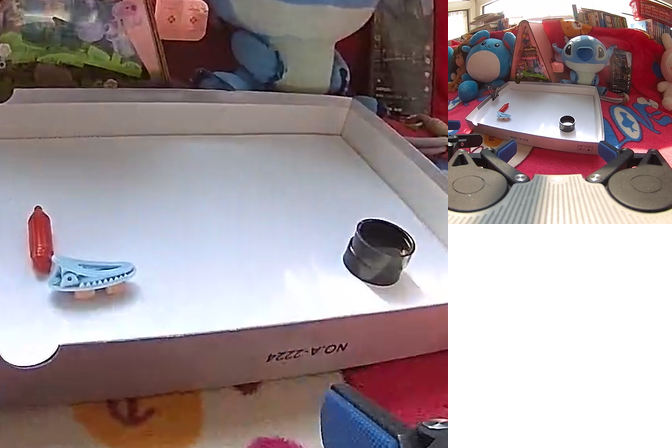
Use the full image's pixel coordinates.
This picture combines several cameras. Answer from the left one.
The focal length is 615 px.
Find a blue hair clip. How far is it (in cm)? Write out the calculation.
Pixel: (92, 276)
Edge pixels: (52, 273), (129, 280)
Apparent span = sqrt((129 - 52)^2 + (280 - 273)^2) = 77 px
True span ≈ 3.4 cm
Distance from the camera = focal length * true span / apparent span = 615 * 3.4 / 77 = 27.2 cm
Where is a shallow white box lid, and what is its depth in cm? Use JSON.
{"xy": [208, 360], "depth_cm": 22.3}
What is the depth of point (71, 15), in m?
0.390
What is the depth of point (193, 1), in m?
0.417
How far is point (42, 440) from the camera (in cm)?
20.7
